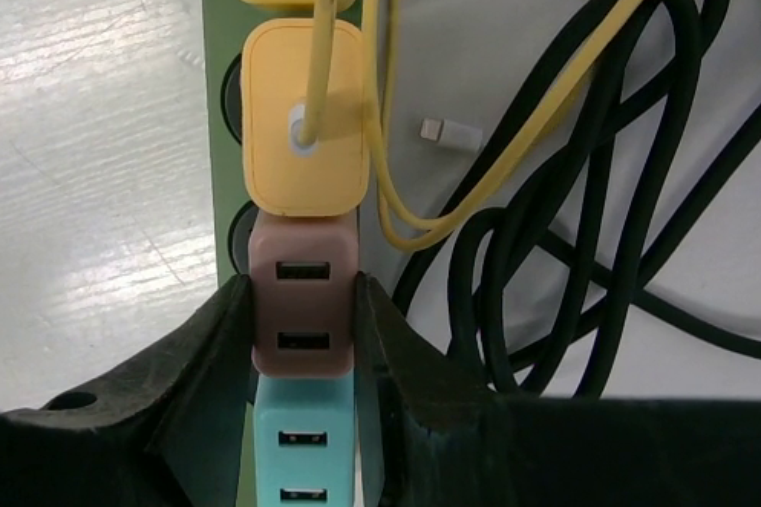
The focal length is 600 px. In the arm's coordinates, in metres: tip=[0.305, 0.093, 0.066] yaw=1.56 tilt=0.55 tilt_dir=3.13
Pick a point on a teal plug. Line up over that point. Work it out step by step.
Teal plug: at (303, 417)
Going straight down, the gripper lands at: (303, 290)
Gap right in the picture ≈ -0.001 m
Gap up in the picture ≈ -0.028 m
Picture right, in the arm's axes = (cos(yaw), sin(yaw)) = (cos(1.56), sin(1.56)) = (0.011, 1.000)
Picture up, in the arm's axes = (-sin(yaw), cos(yaw)) = (-1.000, 0.011)
Move = gap right × picture right + gap up × picture up = -0.001 × (0.011, 1.000) + (-0.028) × (-1.000, 0.011) = (0.028, -0.001) m
Target = tip + move = (0.305, 0.093) + (0.028, -0.001) = (0.333, 0.092) m
Distance to move = √(0.028² + (-0.001)²) = 0.028 m
Lined up before the move (within 0.02 m)? 0.028 ≥ 0.02, so no
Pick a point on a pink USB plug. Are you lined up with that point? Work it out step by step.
Pink USB plug: at (303, 261)
Going straight down, the gripper lands at: (303, 290)
Gap right in the picture ≈ 0.000 m
Gap up in the picture ≈ 0.011 m
Picture right, in the arm's axes = (cos(yaw), sin(yaw)) = (cos(1.56), sin(1.56)) = (0.011, 1.000)
Picture up, in the arm's axes = (-sin(yaw), cos(yaw)) = (-1.000, 0.011)
Move = gap right × picture right + gap up × picture up = 0.000 × (0.011, 1.000) + 0.011 × (-1.000, 0.011) = (-0.011, 0.000) m
Target = tip + move = (0.305, 0.093) + (-0.011, 0.000) = (0.294, 0.093) m
Distance to move = √((-0.011)² + 0.000²) = 0.011 m
Lined up (within 0.02 m)? 0.011 < 0.02, so yes
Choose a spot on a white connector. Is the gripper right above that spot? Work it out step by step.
White connector: at (453, 135)
Going straight down, the gripper lands at: (303, 290)
Gap right in the picture ≈ 0.048 m
Gap up in the picture ≈ 0.027 m
Picture right, in the arm's axes = (cos(yaw), sin(yaw)) = (cos(1.56), sin(1.56)) = (0.011, 1.000)
Picture up, in the arm's axes = (-sin(yaw), cos(yaw)) = (-1.000, 0.011)
Move = gap right × picture right + gap up × picture up = 0.048 × (0.011, 1.000) + 0.027 × (-1.000, 0.011) = (-0.026, 0.048) m
Target = tip + move = (0.305, 0.093) + (-0.026, 0.048) = (0.279, 0.141) m
Distance to move = √((-0.026)² + 0.048²) = 0.055 m
Lined up (within 0.02 m)? 0.055 ≥ 0.02, so no
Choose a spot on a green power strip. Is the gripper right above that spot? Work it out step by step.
Green power strip: at (228, 19)
Going straight down, the gripper lands at: (303, 290)
Gap right in the picture ≈ -0.021 m
Gap up in the picture ≈ 0.064 m
Picture right, in the arm's axes = (cos(yaw), sin(yaw)) = (cos(1.56), sin(1.56)) = (0.011, 1.000)
Picture up, in the arm's axes = (-sin(yaw), cos(yaw)) = (-1.000, 0.011)
Move = gap right × picture right + gap up × picture up = -0.021 × (0.011, 1.000) + 0.064 × (-1.000, 0.011) = (-0.064, -0.020) m
Target = tip + move = (0.305, 0.093) + (-0.064, -0.020) = (0.241, 0.073) m
Distance to move = √((-0.064)² + (-0.020)²) = 0.067 m
Lined up (within 0.02 m)? 0.067 ≥ 0.02, so no
